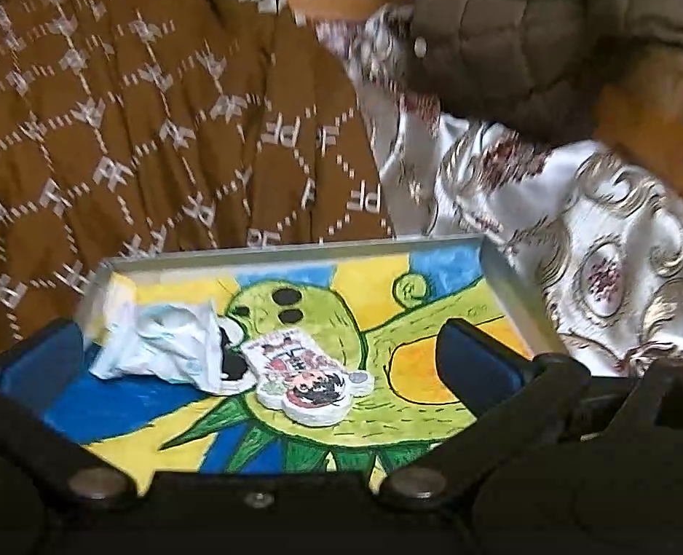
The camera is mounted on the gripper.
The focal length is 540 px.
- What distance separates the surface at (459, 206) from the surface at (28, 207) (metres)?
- Looks like 0.465m.
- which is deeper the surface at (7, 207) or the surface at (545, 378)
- Looks like the surface at (7, 207).
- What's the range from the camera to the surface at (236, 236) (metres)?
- 0.462m.
